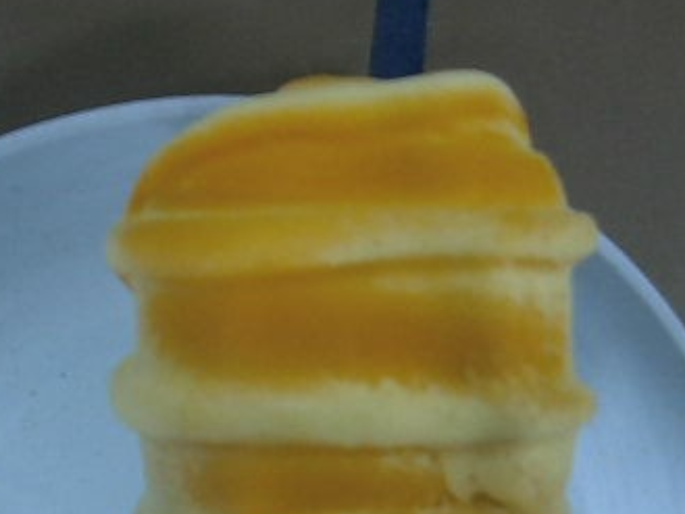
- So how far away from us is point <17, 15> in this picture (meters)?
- Its depth is about 0.171 meters.
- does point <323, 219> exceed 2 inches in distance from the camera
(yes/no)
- yes
